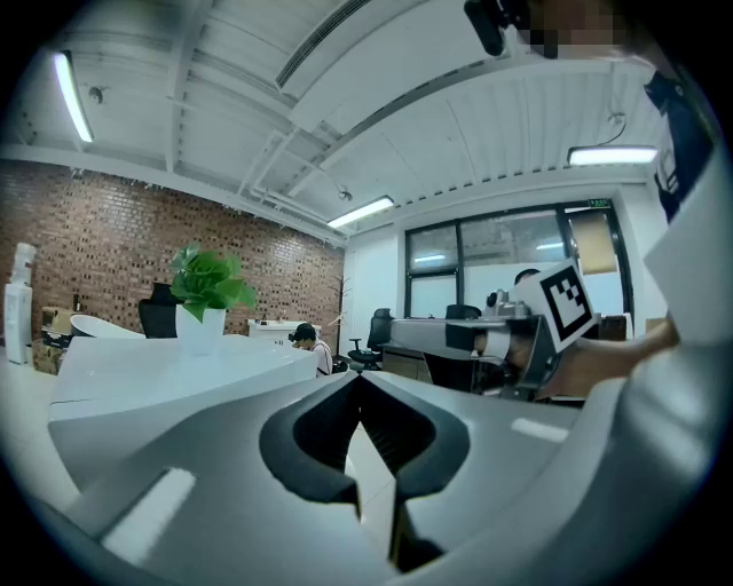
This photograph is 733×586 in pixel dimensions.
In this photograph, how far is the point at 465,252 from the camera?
2.454 metres

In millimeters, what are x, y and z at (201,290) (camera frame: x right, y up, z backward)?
(-276, 0, -234)

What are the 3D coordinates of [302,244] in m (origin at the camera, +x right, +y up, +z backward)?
(-1.083, 0.847, -3.035)

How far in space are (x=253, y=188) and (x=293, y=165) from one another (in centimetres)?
62.9

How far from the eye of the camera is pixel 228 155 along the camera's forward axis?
5.075 feet

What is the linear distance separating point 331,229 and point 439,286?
7.734 feet

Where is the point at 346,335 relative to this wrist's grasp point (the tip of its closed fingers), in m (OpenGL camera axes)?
(-0.312, -0.837, -3.195)

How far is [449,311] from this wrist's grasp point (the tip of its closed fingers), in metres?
1.150

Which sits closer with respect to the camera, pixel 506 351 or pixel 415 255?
pixel 506 351

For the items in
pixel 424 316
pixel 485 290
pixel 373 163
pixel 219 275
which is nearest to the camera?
pixel 219 275

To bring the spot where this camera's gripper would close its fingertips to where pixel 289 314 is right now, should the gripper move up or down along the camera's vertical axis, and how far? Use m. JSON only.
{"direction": "down", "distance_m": 0.351}

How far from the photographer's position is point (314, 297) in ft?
10.416

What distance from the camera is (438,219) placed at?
8.786 ft

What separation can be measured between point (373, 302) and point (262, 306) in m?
1.852

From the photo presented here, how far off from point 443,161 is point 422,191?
2.110ft

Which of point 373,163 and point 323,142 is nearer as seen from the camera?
point 323,142

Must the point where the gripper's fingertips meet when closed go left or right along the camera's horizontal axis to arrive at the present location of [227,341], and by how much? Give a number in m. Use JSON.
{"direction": "left", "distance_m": 0.355}

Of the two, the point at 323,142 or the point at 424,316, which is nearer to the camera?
the point at 323,142

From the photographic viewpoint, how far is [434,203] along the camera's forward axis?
243.2 centimetres

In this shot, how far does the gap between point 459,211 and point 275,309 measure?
3330 mm

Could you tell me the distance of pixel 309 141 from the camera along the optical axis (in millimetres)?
1555

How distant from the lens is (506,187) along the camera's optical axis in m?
1.733

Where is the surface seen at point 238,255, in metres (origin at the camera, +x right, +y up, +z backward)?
(-1.803, 0.507, -2.207)

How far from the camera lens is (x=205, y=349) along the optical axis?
0.788ft

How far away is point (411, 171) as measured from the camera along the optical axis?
197.3 cm

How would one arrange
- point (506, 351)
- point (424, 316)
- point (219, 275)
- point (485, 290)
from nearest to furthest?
point (506, 351), point (219, 275), point (485, 290), point (424, 316)

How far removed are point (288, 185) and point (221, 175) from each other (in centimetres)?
105.5
